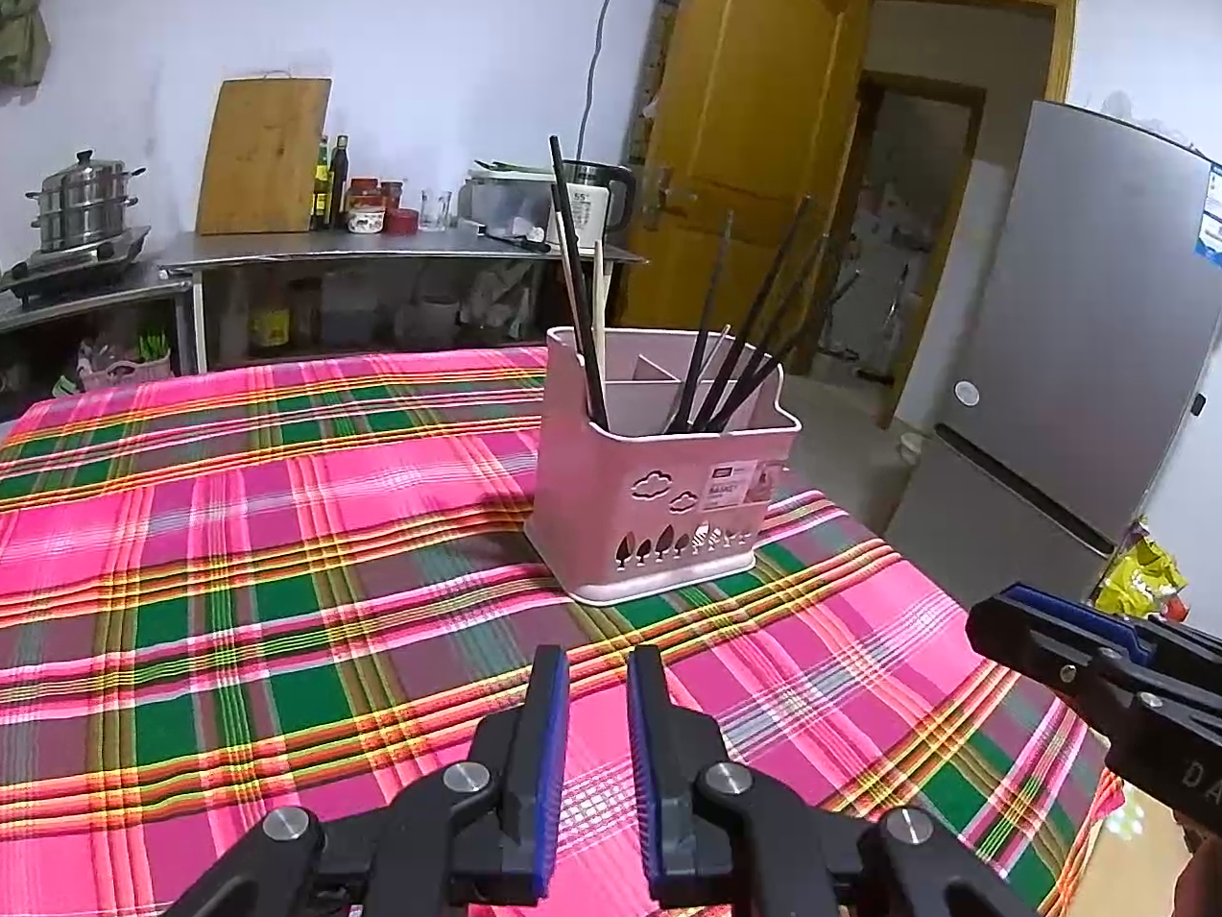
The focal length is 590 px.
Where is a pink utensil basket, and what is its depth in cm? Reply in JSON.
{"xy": [639, 512], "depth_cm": 33.4}
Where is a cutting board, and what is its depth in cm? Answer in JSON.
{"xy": [266, 131], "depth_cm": 111.3}
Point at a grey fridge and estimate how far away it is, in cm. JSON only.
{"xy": [1077, 374], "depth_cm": 81.9}
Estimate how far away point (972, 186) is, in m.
2.219
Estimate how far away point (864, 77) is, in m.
2.537
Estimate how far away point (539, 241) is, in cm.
140.7
